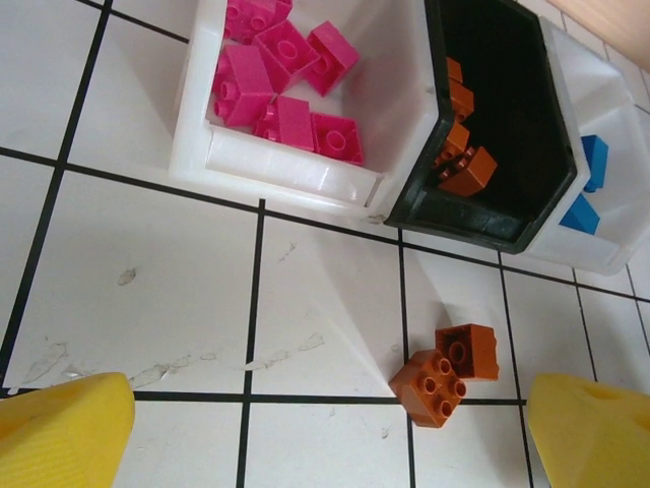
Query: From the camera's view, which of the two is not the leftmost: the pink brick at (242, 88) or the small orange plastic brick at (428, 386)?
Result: the small orange plastic brick
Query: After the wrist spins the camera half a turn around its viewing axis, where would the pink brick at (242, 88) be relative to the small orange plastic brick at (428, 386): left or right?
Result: right
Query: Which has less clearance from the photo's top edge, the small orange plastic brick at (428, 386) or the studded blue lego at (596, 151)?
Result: the studded blue lego
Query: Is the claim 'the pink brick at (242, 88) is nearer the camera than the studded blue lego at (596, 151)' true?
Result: yes
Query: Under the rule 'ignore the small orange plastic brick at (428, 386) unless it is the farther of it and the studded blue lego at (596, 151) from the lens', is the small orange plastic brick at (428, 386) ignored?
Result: yes
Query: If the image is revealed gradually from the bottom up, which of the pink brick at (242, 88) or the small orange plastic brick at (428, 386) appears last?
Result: the pink brick
